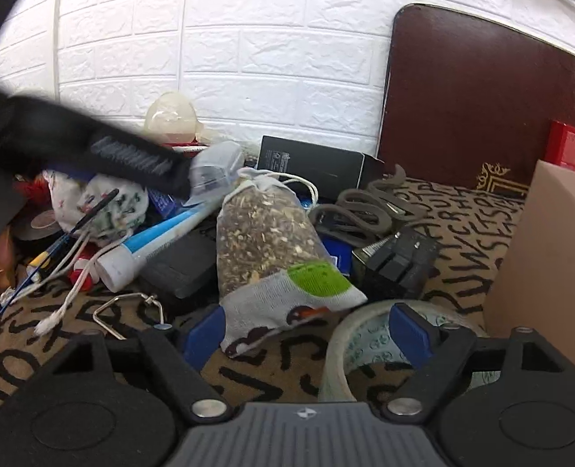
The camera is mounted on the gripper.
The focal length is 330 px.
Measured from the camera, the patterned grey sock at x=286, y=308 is 167 mm away.
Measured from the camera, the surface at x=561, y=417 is 37 mm away.
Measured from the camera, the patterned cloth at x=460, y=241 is 276 mm away.
